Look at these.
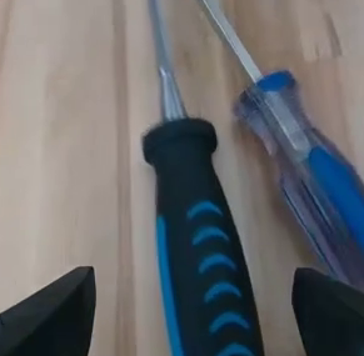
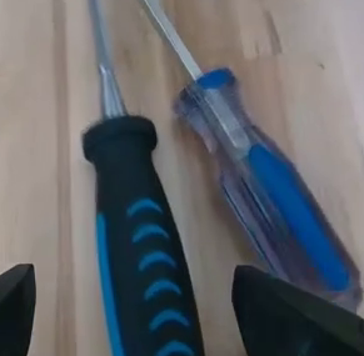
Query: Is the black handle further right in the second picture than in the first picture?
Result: No
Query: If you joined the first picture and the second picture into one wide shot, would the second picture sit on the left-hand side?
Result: No
